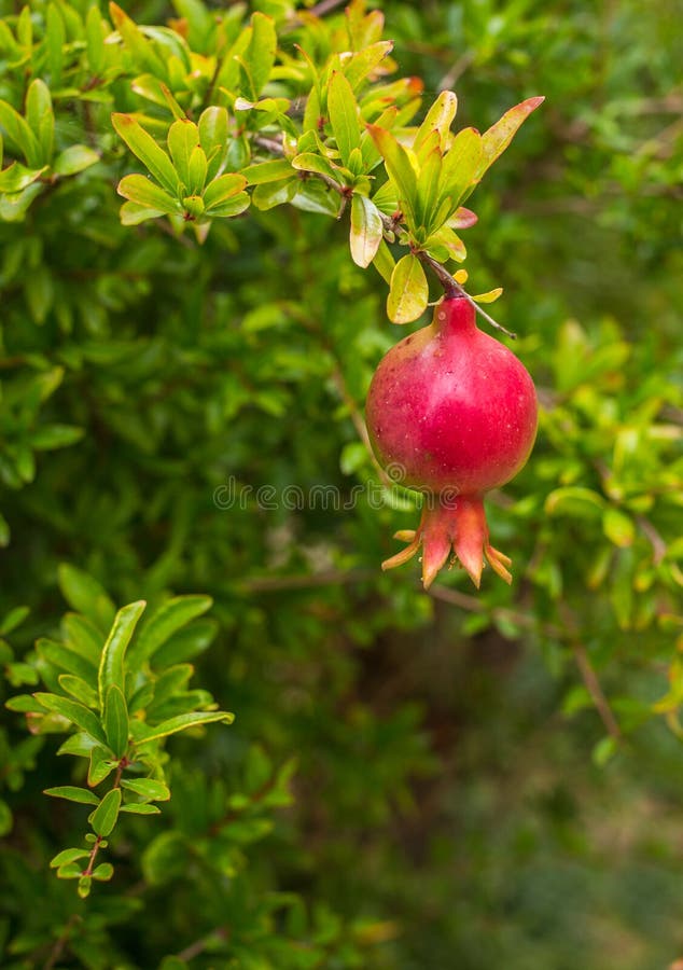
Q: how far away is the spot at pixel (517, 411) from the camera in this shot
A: Roughly 48.2 cm
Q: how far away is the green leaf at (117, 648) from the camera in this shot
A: Roughly 52.5 cm
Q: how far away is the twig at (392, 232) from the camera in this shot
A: Roughly 49.5 cm
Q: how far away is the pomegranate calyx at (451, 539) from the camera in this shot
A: Roughly 50.3 cm
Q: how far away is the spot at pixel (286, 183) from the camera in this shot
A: Roughly 51.5 cm
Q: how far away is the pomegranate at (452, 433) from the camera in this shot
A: Roughly 47.2 cm
